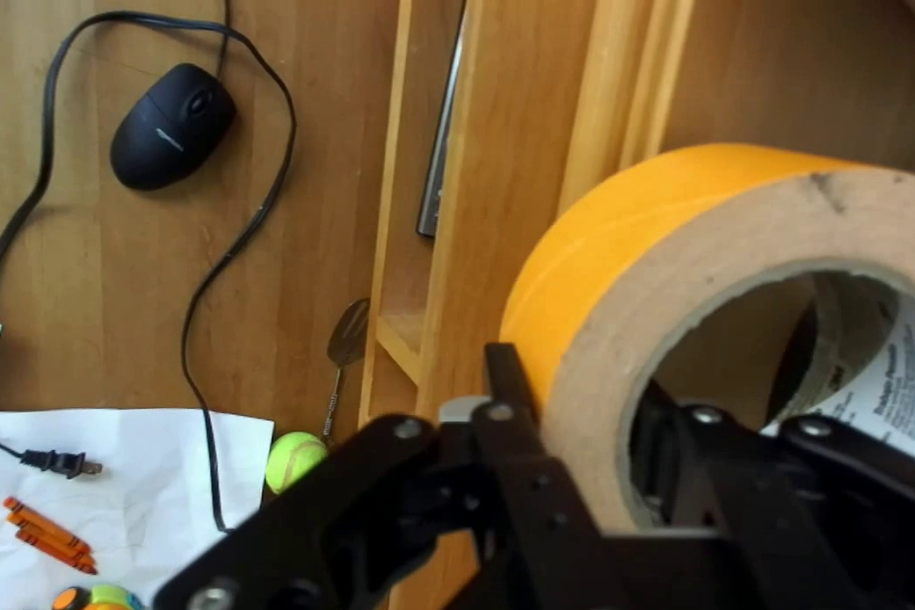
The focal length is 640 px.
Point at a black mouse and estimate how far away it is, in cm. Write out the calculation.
Pixel: (173, 128)
Opposite edges: (123, 184), (217, 79)
Size in pixels = sqrt((217 - 123)^2 + (184 - 79)^2) = 141 px
True size: about 10.8 cm
Distance from the camera = focal length * true size / size in pixels = 640 * 10.8 / 141 = 49.0 cm
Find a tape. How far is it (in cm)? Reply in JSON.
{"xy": [732, 238], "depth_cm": 12.5}
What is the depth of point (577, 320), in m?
0.132
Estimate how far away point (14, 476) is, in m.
0.540
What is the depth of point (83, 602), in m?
0.596
